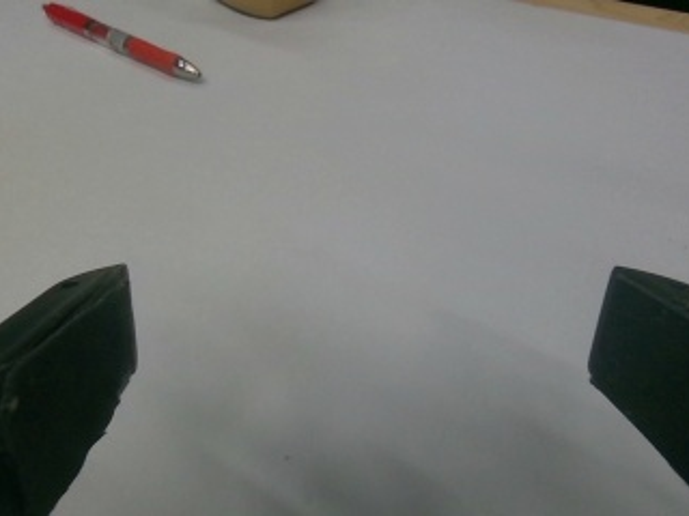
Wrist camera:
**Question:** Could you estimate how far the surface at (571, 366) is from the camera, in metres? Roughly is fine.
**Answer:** About 0.16m.

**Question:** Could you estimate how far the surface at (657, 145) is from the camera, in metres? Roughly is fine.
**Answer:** About 0.24m.

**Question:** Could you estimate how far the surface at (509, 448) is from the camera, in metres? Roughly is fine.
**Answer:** About 0.14m.

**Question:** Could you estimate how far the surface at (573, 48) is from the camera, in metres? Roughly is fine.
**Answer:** About 0.30m.

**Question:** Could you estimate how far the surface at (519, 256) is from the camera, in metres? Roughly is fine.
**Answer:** About 0.19m.

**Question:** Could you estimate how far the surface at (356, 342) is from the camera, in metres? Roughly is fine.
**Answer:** About 0.16m.

